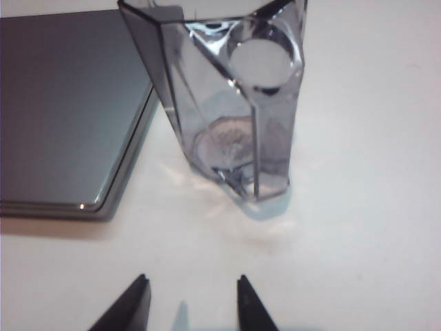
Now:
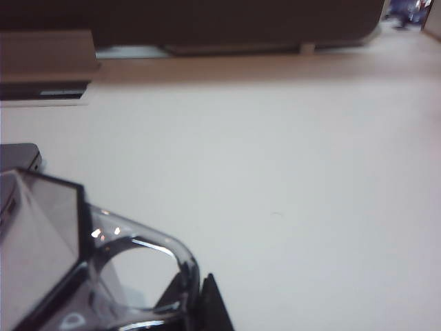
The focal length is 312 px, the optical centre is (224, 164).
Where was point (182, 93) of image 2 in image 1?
out of view
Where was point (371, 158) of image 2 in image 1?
out of view
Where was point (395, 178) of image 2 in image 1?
out of view
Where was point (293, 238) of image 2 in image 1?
[430, 86]
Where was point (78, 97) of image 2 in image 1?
out of view
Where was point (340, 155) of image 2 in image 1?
out of view
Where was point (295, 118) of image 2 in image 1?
out of view
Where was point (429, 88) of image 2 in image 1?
out of view
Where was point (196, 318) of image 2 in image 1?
on the gripper
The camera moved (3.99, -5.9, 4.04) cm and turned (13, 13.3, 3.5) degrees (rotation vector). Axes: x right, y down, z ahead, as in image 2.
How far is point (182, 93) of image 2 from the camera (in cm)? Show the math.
Same point in image 1: out of view, so can't triangulate
Estimated depth ≈ 39.9 cm
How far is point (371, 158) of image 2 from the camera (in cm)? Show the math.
Same point in image 1: out of view, so can't triangulate
Estimated depth ≈ 29.0 cm
